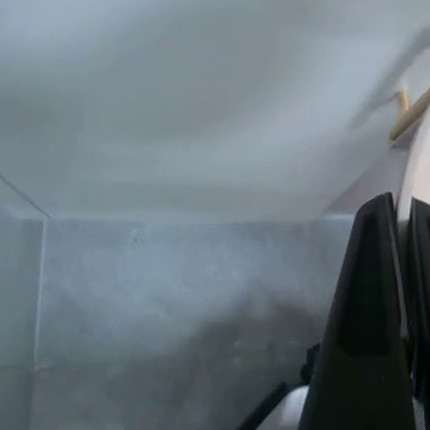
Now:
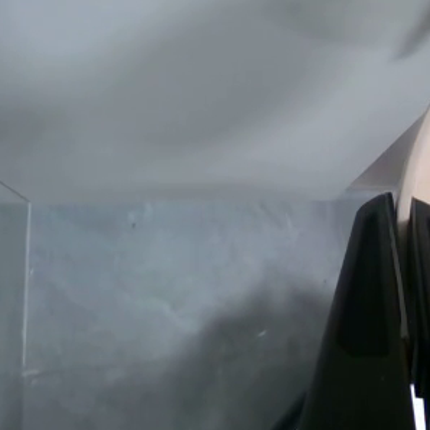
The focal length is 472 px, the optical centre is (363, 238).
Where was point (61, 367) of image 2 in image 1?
[67, 363]
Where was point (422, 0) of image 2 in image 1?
[364, 102]
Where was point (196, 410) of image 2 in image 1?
[184, 404]
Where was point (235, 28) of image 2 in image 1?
[234, 114]
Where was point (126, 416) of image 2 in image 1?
[122, 408]
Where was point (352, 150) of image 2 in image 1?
[324, 188]
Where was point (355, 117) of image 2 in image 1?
[324, 166]
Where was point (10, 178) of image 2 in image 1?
[41, 202]
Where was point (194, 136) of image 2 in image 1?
[196, 176]
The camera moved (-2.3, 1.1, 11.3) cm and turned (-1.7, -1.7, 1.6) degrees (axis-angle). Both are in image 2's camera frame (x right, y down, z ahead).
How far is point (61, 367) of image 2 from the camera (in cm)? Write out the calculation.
Same point in image 1: (67, 363)
Lens distortion: small
With the camera's turn undone = (67, 363) rotated by (1.7, 1.7, -1.6) degrees = (92, 354)
Shift in x = 92 − 61 = 31 px
Pixels from centre = 92 − 363 = -271 px
Depth = (focal length × move right − pixels from centre × move ahead) / shift = (472 × (-2.3) − (-271) × 11.3) / 31 = (-1085.6 − (-3062.3)) / 31 = 1976.7 / 31 = 63.8 cm
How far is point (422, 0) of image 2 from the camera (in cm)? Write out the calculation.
Same point in image 1: (364, 102)
Lens distortion: small
With the camera's turn undone = (364, 102) rotated by (1.7, 1.7, -1.6) degrees = (374, 86)
Shift in y = 86 − 0 = 86 px
Pixels from centre = 86 − 238 = -152 px
Depth = (focal length × move down − pixels from centre × move ahead) / shift = (472 × 1.1 − (-152) × 11.3) / 86 = (519.2 − (-1717.6)) / 86 = 2236.8 / 86 = 26.0 cm
